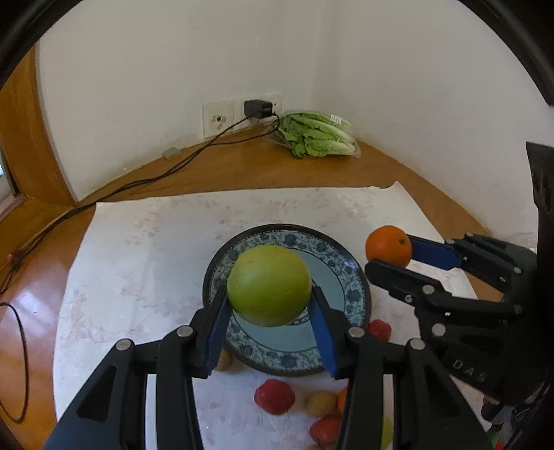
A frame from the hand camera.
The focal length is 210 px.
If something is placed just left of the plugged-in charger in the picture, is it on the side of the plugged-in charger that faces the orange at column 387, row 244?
no

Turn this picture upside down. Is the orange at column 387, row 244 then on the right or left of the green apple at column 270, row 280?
left

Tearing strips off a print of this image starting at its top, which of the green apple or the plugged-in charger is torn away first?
the plugged-in charger

